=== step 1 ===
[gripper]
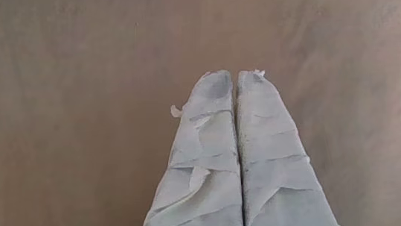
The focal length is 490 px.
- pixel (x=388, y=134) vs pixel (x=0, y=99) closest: Pixel (x=0, y=99)
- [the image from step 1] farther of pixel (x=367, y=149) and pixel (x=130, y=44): Pixel (x=367, y=149)
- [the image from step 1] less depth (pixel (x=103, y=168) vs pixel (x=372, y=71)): Pixel (x=103, y=168)
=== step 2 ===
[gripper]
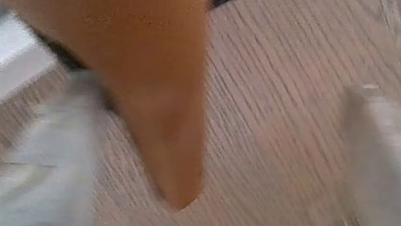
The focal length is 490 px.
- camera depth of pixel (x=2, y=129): 10.8 in
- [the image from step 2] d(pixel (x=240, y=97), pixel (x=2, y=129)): 6.1 in
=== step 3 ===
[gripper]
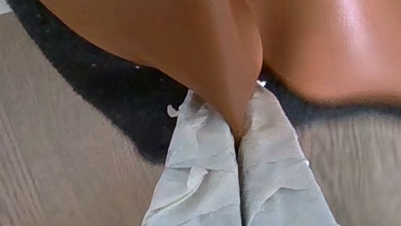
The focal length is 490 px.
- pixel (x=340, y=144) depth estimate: 22.5 in
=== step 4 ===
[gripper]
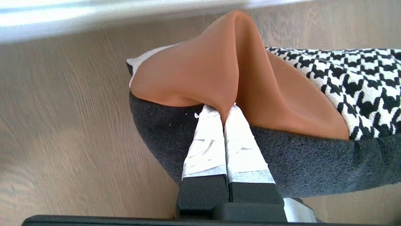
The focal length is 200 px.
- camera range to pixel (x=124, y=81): 19.2 in
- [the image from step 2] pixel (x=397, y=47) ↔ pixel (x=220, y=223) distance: 7.4 in
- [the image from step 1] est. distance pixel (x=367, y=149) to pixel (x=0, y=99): 18.1 in
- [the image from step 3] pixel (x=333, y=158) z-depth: 22.6 in
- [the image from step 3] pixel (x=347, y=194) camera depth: 23.6 in
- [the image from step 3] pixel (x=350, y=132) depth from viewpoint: 22.6 in
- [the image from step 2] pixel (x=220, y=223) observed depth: 14.1 in
